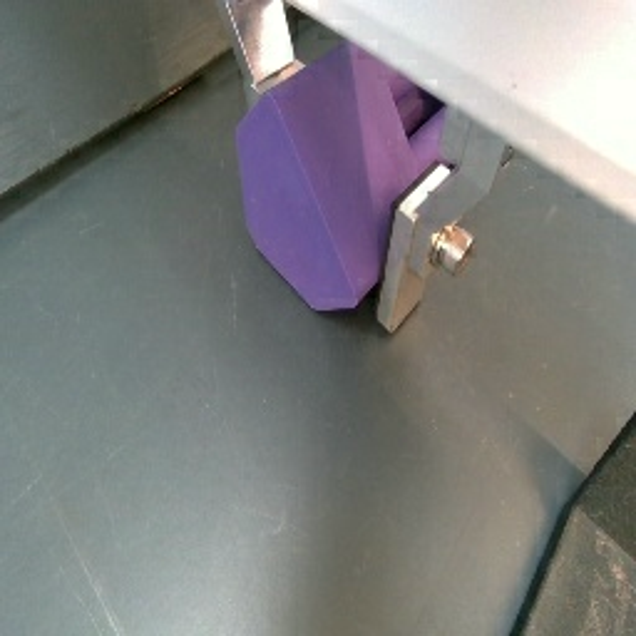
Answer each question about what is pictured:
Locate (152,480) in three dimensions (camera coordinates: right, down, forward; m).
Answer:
(-0.047, 0.036, 0.116)

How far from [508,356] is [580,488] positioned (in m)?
0.036

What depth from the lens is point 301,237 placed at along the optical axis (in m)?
0.136

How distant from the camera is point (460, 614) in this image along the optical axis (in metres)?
0.101

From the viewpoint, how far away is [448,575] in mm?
105

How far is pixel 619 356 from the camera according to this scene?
0.438ft

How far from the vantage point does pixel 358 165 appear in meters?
0.130

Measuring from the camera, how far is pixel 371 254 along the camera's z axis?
0.132 metres

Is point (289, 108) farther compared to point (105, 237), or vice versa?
point (105, 237)

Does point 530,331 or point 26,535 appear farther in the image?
point 530,331

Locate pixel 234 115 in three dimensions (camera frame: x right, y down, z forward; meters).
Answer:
(-0.038, -0.076, 0.192)

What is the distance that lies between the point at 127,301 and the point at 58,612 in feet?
0.250

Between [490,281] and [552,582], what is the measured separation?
7.9 centimetres

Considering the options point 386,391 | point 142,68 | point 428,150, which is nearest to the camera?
point 386,391

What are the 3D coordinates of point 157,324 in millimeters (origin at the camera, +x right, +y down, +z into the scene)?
(-55, 1, 140)

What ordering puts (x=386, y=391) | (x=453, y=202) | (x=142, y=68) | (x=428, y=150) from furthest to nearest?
(x=142, y=68)
(x=428, y=150)
(x=386, y=391)
(x=453, y=202)

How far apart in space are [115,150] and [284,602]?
0.164 meters

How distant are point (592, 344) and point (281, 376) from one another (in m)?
0.109

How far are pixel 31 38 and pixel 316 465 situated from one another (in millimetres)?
172

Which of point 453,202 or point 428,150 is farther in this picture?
point 428,150

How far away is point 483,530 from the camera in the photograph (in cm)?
11.0

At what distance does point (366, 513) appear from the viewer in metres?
0.112

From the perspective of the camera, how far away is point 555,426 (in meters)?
0.123
